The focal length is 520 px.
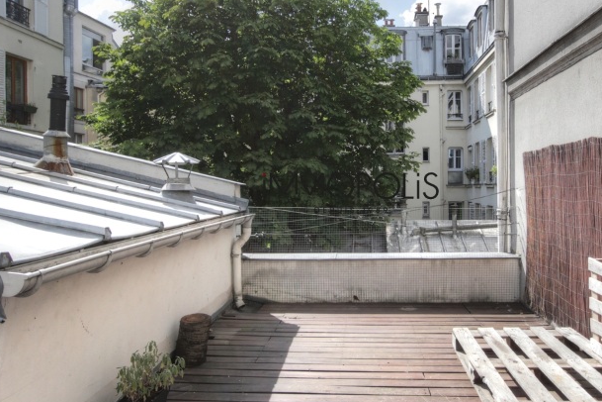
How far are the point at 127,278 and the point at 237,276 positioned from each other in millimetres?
3428

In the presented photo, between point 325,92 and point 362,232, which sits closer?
point 362,232

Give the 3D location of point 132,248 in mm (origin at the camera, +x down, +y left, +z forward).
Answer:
(327, 1166, 3828)

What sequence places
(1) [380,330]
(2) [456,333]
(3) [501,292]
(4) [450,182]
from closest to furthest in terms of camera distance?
(2) [456,333], (1) [380,330], (3) [501,292], (4) [450,182]

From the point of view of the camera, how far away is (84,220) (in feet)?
13.2

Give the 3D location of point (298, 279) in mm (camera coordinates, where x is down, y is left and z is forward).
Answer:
(1185, 22, 8012)

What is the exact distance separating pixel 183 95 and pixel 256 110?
2.23m

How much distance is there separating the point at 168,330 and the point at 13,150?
454 centimetres

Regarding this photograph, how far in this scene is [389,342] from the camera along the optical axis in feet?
19.4

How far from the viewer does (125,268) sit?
440 centimetres

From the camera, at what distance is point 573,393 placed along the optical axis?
145 inches

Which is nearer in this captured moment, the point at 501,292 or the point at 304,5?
the point at 501,292

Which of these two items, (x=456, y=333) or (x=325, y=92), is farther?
(x=325, y=92)

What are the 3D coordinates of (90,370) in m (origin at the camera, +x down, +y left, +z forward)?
(1.18, 1.46, 3.85)

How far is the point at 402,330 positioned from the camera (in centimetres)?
640

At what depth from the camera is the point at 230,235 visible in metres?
7.76

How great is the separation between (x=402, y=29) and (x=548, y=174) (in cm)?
2218

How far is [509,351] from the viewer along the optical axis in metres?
4.54

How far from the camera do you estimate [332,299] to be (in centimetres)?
794

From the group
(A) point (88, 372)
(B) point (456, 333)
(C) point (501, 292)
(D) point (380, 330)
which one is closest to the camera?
(A) point (88, 372)

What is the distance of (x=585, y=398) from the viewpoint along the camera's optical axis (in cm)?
358

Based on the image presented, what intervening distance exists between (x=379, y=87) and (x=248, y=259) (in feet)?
26.6

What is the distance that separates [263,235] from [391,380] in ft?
13.6
